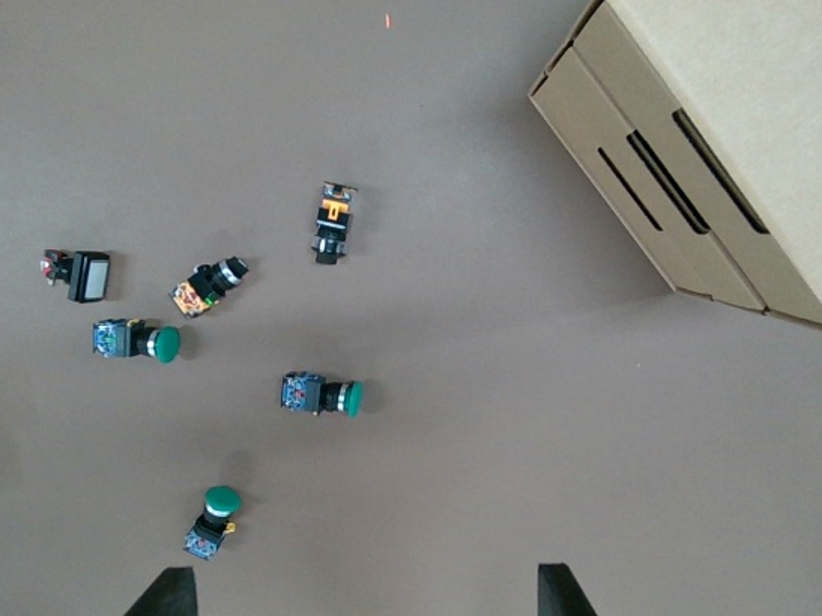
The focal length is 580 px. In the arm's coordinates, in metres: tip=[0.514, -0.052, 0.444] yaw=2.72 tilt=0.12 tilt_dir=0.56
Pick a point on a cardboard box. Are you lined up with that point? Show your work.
Cardboard box: pixel (722, 120)
Going straight down, the gripper lands at: (420, 328)
Error right in the picture ≈ 0.171 m
Error up in the picture ≈ 0.153 m
Picture right, in the arm's axes = (cos(yaw), sin(yaw)) = (cos(2.72), sin(2.72)) = (-0.912, 0.409)
Picture up, in the arm's axes = (-sin(yaw), cos(yaw)) = (-0.409, -0.912)
Move = error right × picture right + error up × picture up = 0.171 × (-0.912, 0.409) + 0.153 × (-0.409, -0.912) = (-0.219, -0.070) m
New position = tip + move = (0.514, -0.052) + (-0.219, -0.070) = (0.295, -0.122) m
Distance to move = √((-0.219)² + (-0.070)²) = 0.230 m
Lined up (within 0.02 m)? 0.230 ≥ 0.02, so no
